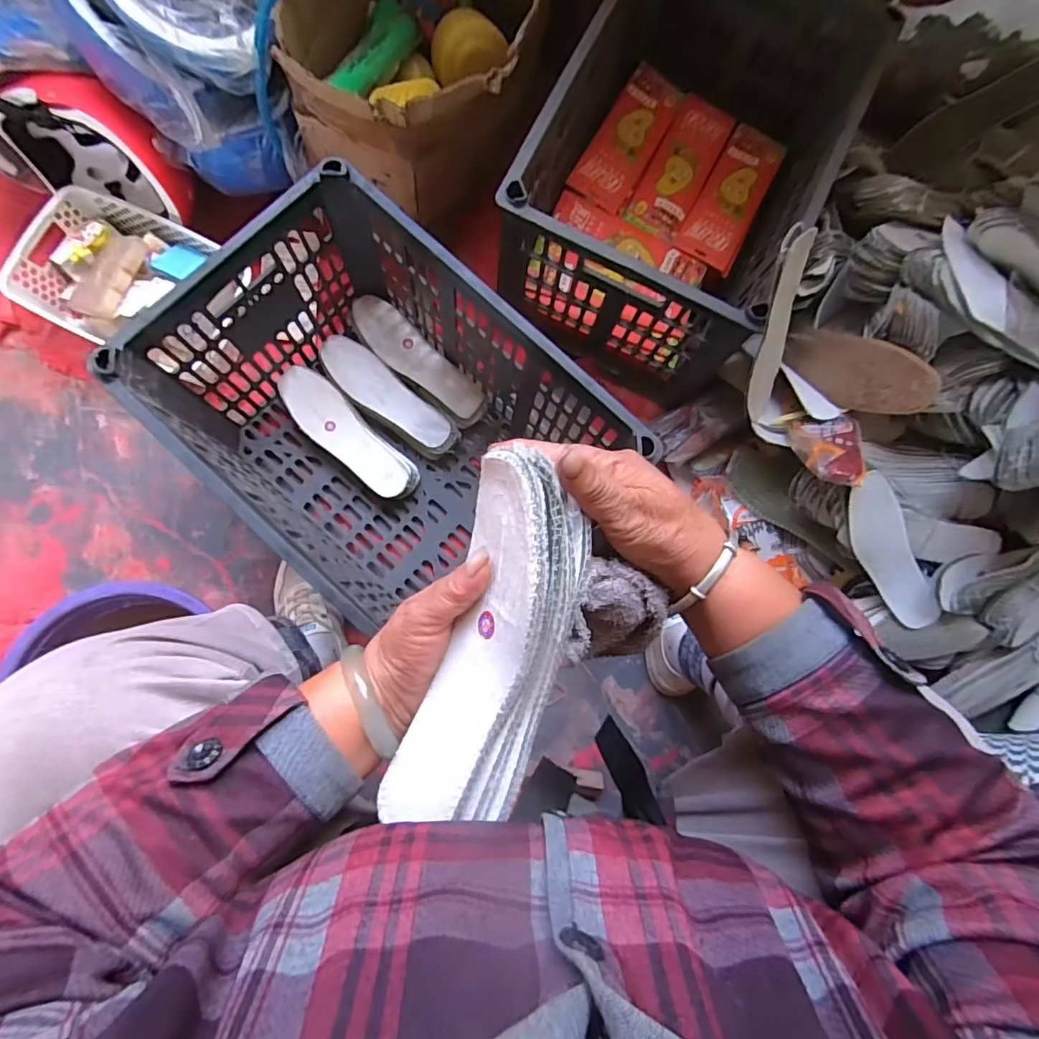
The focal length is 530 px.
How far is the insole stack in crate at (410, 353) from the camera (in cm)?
78.3
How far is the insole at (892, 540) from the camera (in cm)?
62.2
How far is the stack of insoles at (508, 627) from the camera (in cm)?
29.4
